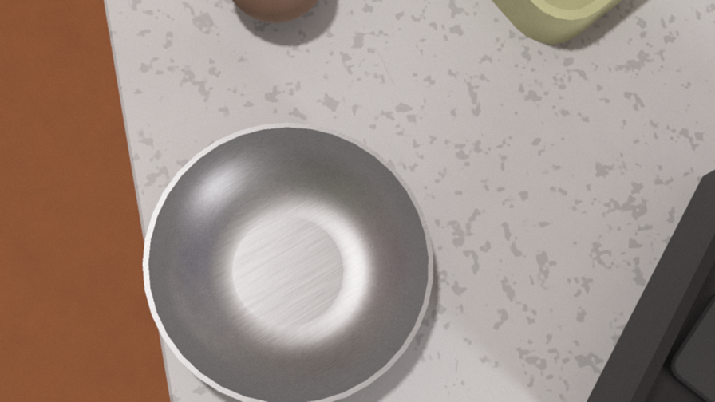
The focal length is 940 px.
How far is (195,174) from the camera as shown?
57.7cm

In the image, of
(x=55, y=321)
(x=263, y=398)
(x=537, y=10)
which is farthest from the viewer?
(x=55, y=321)

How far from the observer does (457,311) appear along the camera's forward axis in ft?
1.993

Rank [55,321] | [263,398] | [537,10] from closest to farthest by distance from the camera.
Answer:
[263,398], [537,10], [55,321]

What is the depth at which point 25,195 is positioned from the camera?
4.648ft

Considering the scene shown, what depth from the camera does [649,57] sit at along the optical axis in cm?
66.6

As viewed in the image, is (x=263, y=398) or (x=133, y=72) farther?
(x=133, y=72)

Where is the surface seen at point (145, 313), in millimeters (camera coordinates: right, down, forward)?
(-314, 166, 1395)

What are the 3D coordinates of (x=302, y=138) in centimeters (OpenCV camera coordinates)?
(-3.5, -3.9, 59.1)

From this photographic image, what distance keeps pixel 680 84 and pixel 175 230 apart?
0.365m

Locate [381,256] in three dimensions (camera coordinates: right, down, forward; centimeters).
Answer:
(1.5, 3.5, 59.9)

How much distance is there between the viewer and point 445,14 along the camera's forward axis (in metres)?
0.656

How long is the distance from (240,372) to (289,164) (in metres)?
0.135

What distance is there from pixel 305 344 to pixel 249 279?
0.054 meters

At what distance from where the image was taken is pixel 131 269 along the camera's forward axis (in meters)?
1.408

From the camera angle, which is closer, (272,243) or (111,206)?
(272,243)

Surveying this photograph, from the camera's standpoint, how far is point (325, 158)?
59.9 centimetres

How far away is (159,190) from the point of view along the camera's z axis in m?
0.605

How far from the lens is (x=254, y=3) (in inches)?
23.36

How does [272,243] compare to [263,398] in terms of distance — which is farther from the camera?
[272,243]

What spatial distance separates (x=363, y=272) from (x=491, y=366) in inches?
3.99

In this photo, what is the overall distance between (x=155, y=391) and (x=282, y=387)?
86.3 centimetres

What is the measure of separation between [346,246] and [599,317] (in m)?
0.173
